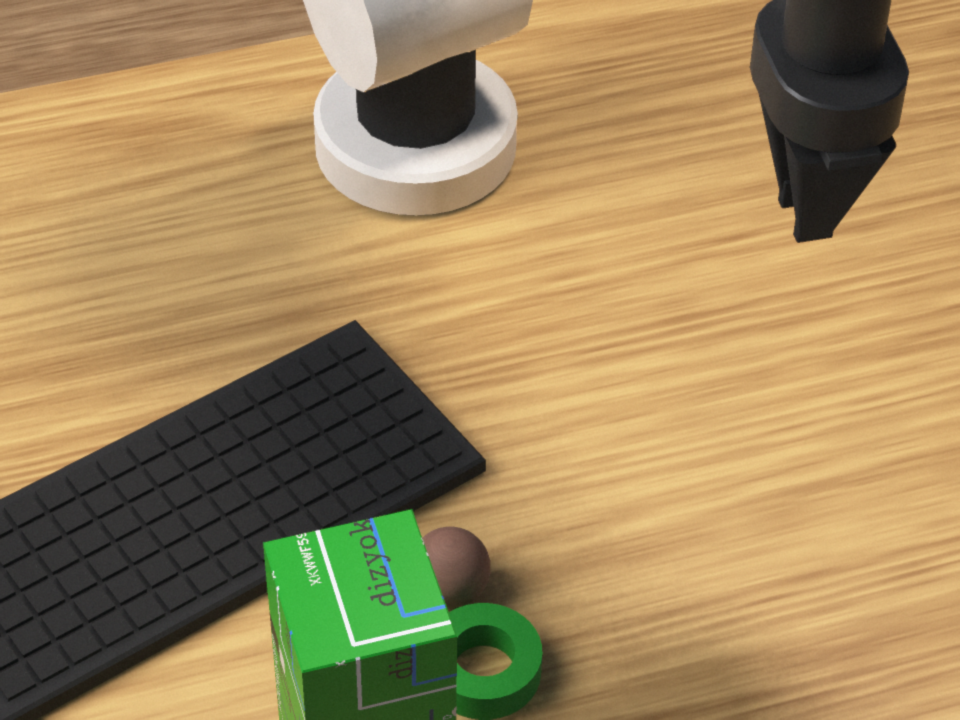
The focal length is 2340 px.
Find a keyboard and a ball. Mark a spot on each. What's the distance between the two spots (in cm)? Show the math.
Keyboard: pixel (207, 511), depth ≈ 126.5 cm
Ball: pixel (458, 564), depth ≈ 121.6 cm
Difference across the image ≈ 13.8 cm
Depth difference = 126.5 − 121.6 = 4.9 cm
Total distance = √(difference across the image² + depth difference²) = √(13.8² + 4.9²) = 14.6 cm
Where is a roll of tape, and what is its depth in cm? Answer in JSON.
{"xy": [510, 641], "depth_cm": 121.3}
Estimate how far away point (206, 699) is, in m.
1.204
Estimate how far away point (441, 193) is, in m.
1.428
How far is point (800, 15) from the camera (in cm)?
98.3
